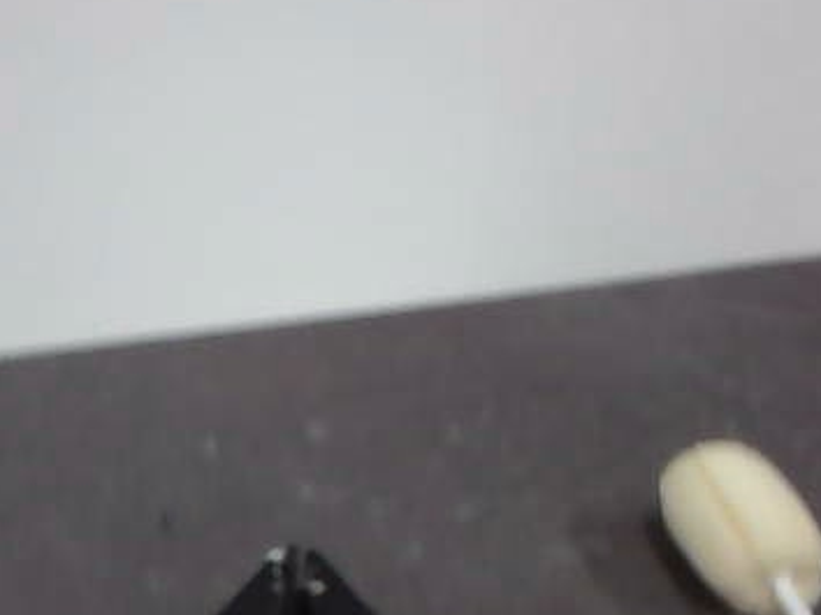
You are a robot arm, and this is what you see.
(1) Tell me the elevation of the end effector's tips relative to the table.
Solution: I'd estimate 8.1 inches.
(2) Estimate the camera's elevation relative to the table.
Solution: The camera is at 11.1 inches.
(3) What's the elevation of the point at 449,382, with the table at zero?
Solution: It's 0.0 inches up.
